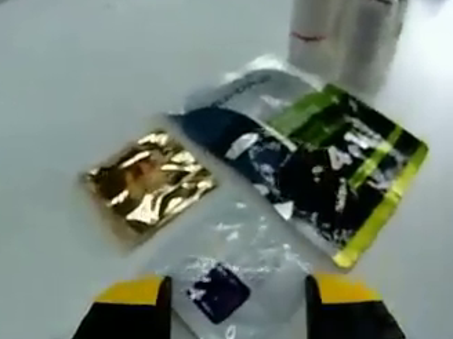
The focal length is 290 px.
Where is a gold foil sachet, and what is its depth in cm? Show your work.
Position in the image: (152, 179)
Edge pixels: (105, 213), (193, 154)
Span in the image = sqrt((193 - 105)^2 + (213 - 154)^2) = 106 px
Real span ≈ 6.2 cm
Distance from the camera = focal length * real span / span in the image = 290 * 6.2 / 106 = 17.0 cm
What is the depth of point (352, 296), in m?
0.078
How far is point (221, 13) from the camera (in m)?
0.340
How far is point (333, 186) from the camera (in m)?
0.156
